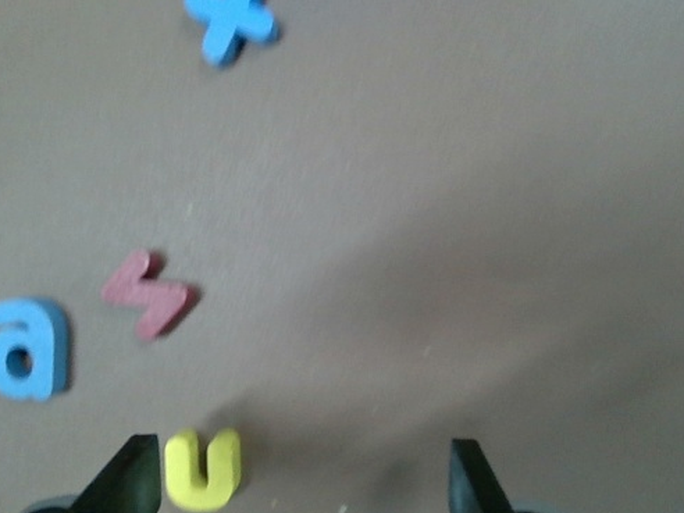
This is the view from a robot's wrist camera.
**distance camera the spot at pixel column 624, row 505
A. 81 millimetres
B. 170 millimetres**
B.

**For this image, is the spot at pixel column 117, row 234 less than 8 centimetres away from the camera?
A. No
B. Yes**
A.

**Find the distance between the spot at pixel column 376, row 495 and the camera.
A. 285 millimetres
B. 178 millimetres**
B.

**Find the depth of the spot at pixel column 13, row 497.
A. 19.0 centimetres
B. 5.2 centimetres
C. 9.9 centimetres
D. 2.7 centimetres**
A.

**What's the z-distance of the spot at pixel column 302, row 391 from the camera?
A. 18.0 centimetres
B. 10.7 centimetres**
A.

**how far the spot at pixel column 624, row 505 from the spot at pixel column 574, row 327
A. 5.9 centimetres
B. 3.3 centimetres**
A.

